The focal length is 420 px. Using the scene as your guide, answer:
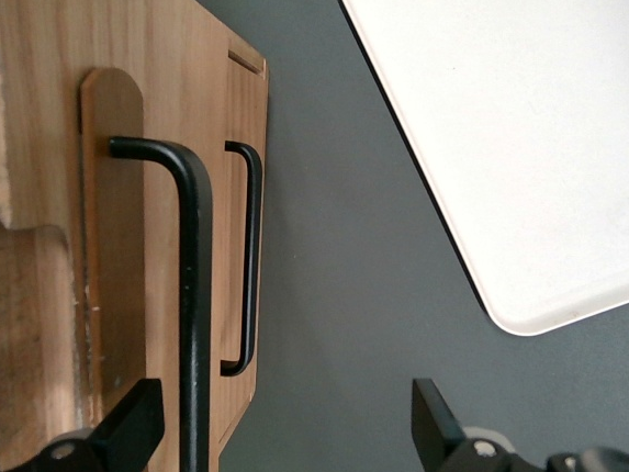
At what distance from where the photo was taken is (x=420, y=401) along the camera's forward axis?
0.122 m

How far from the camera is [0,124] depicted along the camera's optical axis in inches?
4.52

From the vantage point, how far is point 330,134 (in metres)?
0.398

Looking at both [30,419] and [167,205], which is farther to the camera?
[167,205]

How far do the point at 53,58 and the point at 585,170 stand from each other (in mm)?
391

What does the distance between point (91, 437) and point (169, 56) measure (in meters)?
0.170

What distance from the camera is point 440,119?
1.235ft

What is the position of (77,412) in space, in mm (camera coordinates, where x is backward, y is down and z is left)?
(-147, 63, 84)

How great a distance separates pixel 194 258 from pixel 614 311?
1.287 ft

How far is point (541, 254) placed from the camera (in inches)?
15.02

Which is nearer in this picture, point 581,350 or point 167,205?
point 167,205

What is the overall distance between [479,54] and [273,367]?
0.360 m

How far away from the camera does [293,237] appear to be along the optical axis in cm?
42.2

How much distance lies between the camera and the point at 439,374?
419 mm

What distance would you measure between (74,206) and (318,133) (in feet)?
0.936

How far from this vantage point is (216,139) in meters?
0.276

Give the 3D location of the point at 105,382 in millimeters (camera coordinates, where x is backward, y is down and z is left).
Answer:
(-155, 55, 78)

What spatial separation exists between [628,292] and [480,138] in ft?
0.622

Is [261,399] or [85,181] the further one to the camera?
[261,399]

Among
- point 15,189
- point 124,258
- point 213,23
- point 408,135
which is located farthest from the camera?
point 408,135

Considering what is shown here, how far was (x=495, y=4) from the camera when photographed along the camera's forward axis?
0.354 metres

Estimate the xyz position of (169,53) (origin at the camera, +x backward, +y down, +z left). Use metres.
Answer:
(-0.204, -0.089, 0.070)

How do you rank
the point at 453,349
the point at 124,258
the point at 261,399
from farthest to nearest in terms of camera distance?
1. the point at 261,399
2. the point at 453,349
3. the point at 124,258
